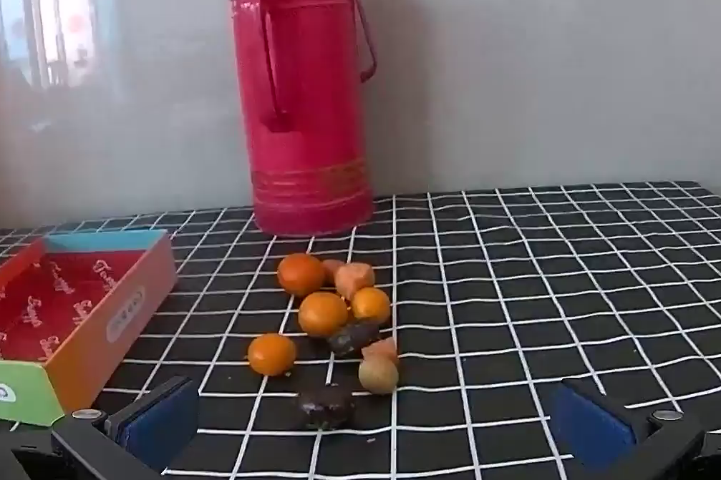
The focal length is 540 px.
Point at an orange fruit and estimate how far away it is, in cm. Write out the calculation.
Position in the image: (323, 312)
Edge pixels: (305, 331), (339, 297)
Size in pixels = √((339 - 305)² + (331 - 297)²) = 48 px
Physical size ≈ 3.6 cm
Distance from the camera = focal length × physical size / size in pixels = 540 × 3.6 / 48 = 40.5 cm
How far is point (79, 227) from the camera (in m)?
0.693
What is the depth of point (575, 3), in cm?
62.0
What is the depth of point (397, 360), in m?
0.353
